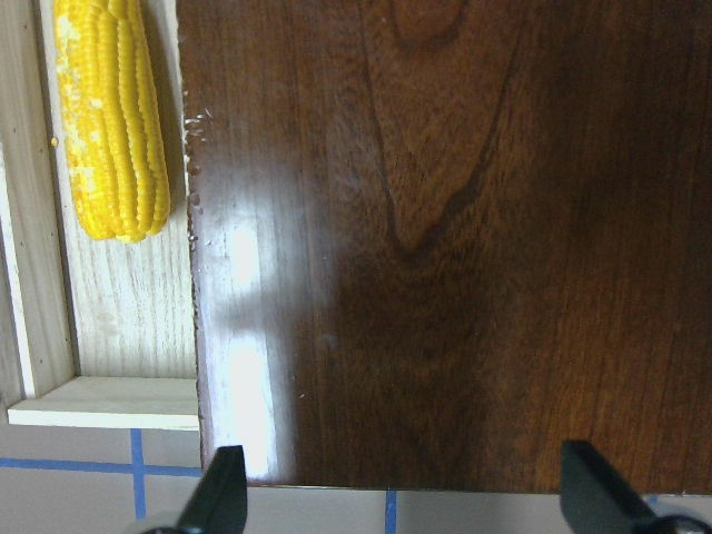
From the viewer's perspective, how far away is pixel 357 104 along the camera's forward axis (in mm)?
219

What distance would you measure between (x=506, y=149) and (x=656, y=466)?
170 millimetres

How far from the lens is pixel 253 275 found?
0.768ft

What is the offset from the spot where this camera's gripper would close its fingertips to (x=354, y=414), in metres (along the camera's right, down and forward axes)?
(-0.015, 0.012, 0.086)

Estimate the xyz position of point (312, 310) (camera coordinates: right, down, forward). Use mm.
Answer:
(-22, 19, 237)

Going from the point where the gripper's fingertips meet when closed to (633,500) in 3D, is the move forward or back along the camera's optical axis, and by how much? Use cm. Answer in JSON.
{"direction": "back", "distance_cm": 4.8}

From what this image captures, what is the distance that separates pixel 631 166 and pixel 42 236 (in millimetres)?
324

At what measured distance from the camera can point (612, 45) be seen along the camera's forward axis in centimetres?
21.3

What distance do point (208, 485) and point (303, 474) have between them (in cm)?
13.9

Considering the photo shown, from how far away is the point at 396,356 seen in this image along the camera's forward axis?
0.24 metres

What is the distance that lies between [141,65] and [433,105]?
6.50 inches

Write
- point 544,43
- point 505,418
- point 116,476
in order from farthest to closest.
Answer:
point 116,476, point 505,418, point 544,43

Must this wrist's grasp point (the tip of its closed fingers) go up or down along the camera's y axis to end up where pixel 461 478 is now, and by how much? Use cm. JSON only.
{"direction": "down", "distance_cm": 4.5}

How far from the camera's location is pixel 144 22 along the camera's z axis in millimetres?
303

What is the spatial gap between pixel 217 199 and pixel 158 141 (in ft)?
0.29

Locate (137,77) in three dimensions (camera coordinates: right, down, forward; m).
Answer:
(-0.119, -0.103, 0.277)

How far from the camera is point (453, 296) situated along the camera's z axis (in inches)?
9.22

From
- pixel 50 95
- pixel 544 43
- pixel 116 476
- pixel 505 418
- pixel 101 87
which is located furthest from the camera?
pixel 116 476

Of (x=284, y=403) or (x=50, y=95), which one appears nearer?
(x=284, y=403)

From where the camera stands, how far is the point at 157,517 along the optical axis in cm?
47.6

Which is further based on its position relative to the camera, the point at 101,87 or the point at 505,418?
the point at 101,87

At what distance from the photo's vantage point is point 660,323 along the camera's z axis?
23.5 cm

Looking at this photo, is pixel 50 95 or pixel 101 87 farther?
pixel 50 95

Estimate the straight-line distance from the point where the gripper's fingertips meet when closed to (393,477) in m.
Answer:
0.10

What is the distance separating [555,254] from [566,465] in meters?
0.11

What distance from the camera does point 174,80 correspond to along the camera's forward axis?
1.011 feet

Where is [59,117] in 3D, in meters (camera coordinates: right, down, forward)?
(-0.184, -0.094, 0.317)
